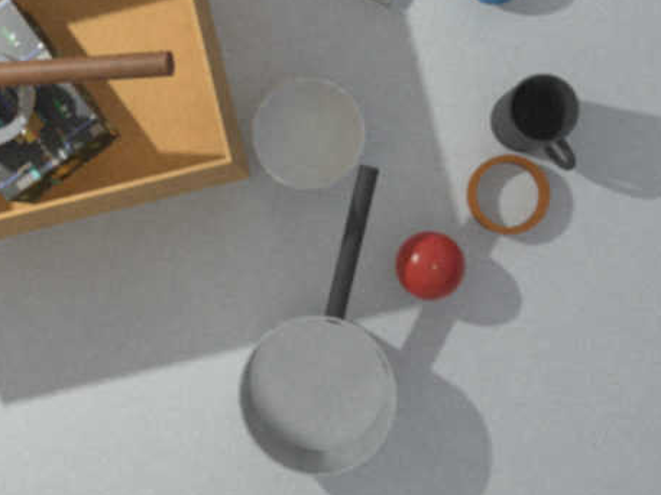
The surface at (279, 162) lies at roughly 102 cm from the camera.
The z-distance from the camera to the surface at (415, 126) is 104 cm.
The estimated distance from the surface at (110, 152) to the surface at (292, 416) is 38 cm.
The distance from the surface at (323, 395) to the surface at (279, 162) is 28 cm.
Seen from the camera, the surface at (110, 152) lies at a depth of 103 cm.
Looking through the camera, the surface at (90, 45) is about 103 cm away.
